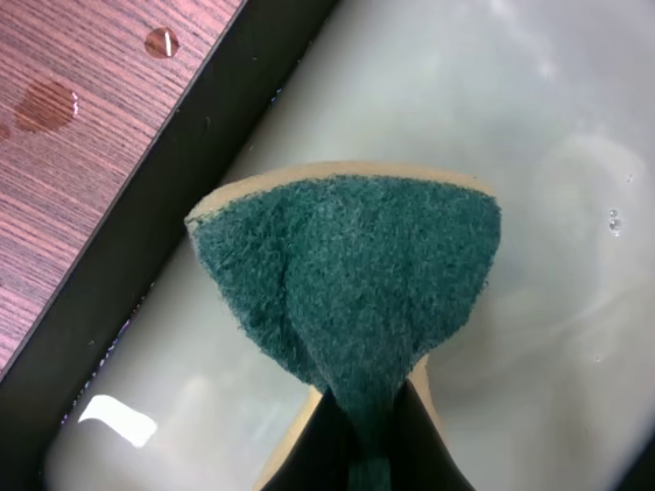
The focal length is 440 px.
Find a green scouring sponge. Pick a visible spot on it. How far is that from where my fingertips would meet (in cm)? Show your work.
Where the fingertips would meet: pixel (369, 403), depth: about 9.5 cm
Green scouring sponge: pixel (347, 246), depth: about 7.5 cm
Forward = object depth - fingertip depth = 7.5 - 9.5 = -2.0 cm
Right of the fingertips: about -0.4 cm
Down from the fingertips: about -3.4 cm
Distance = sqrt(forward^2 + right^2 + down^2) = sqrt((-2.0)^2 + (-0.4)^2 + (-3.4)^2) = 4.0 cm
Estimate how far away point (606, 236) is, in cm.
15.1
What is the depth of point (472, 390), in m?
0.152
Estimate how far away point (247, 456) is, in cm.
14.9
